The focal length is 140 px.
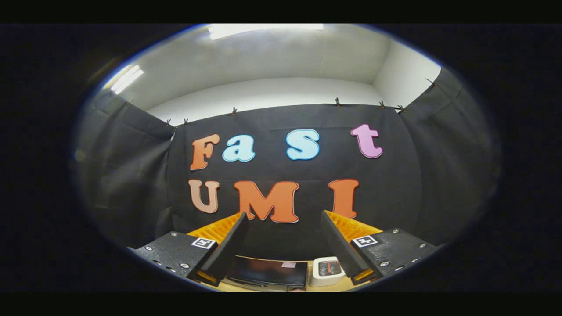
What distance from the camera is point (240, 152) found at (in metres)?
0.869

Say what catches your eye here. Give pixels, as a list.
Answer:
- toaster oven (268, 271)
- light wooden table (316, 288)

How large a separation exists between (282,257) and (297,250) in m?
0.112

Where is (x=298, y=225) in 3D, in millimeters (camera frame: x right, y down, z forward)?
(80, 389, 723)

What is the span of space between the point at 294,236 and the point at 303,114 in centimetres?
86.1

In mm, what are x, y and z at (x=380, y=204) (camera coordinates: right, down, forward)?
(565, 276, 677)

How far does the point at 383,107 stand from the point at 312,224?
3.482 ft

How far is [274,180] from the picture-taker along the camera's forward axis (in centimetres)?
80.2

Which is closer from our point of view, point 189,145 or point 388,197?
point 388,197

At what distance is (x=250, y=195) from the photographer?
0.799m

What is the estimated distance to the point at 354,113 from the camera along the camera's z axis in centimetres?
84.3

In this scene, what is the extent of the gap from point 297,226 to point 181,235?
747 mm

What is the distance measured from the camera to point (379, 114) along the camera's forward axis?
0.815 meters

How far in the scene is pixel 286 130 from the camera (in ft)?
2.846

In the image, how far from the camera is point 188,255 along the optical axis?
0.051m

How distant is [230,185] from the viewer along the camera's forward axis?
83.8cm

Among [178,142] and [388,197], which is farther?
[178,142]
